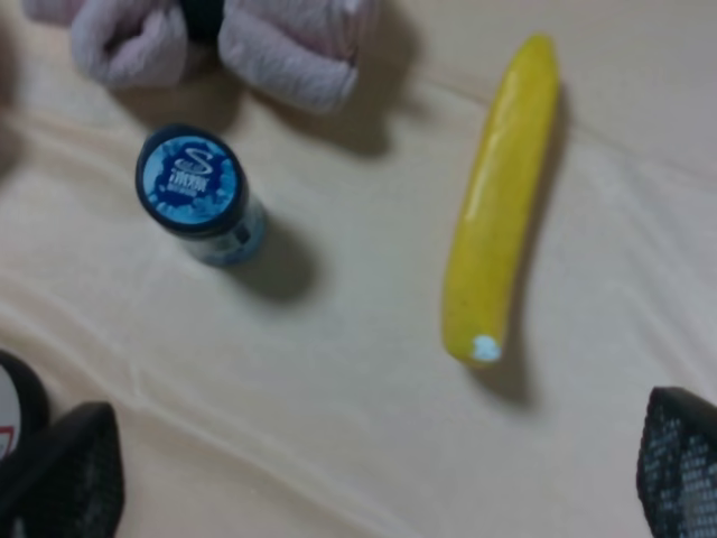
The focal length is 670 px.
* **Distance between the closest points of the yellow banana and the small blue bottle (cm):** 10.2 cm
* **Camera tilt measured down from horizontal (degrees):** 77 deg
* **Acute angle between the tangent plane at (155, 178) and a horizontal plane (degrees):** 10 deg
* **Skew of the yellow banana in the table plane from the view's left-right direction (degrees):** 75 deg
